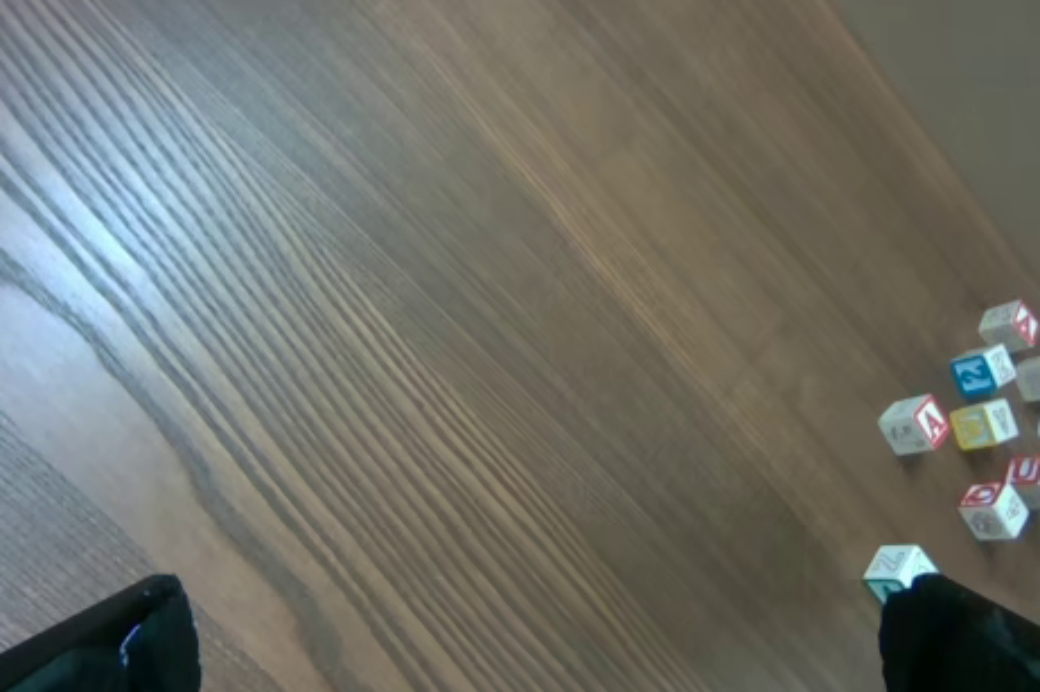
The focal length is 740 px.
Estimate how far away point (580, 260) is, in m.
0.44
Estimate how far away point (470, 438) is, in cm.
37.7
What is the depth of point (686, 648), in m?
0.40
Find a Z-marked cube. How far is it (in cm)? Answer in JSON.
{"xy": [914, 420], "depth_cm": 50.0}
